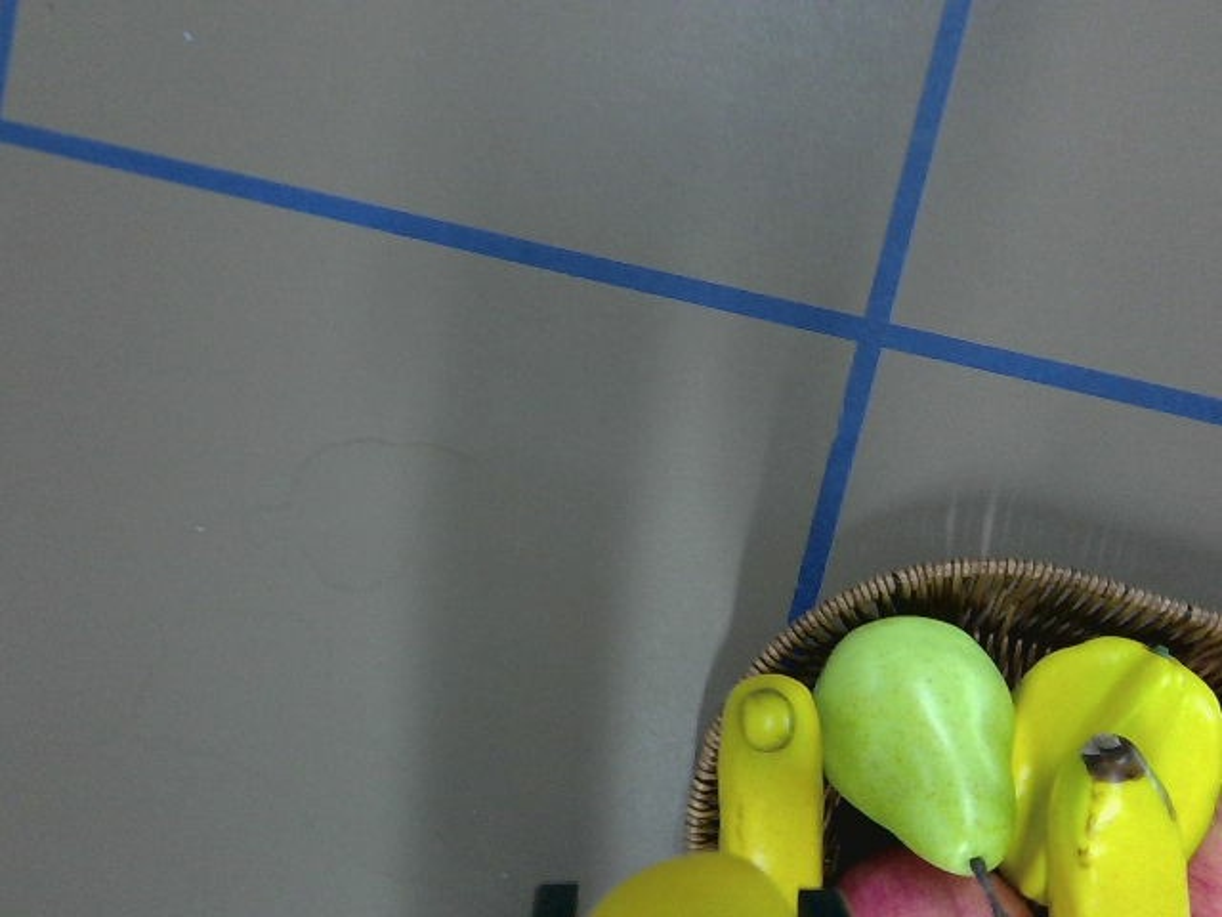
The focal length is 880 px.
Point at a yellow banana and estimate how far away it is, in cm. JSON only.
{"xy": [1117, 864], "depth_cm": 25.8}
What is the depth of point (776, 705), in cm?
26.0
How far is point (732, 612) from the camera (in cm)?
37.8
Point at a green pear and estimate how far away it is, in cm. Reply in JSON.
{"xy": [909, 696], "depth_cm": 30.1}
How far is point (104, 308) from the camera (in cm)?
39.9
